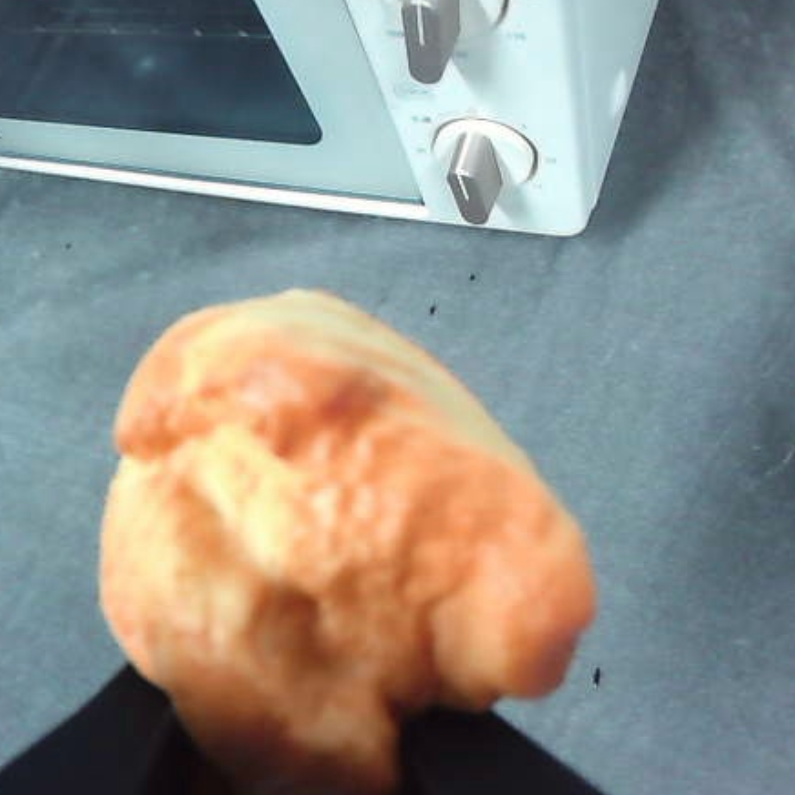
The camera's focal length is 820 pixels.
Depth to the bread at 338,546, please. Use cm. Roughly 7.6 centimeters.
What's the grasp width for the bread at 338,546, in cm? Approximately 4.6 centimeters.
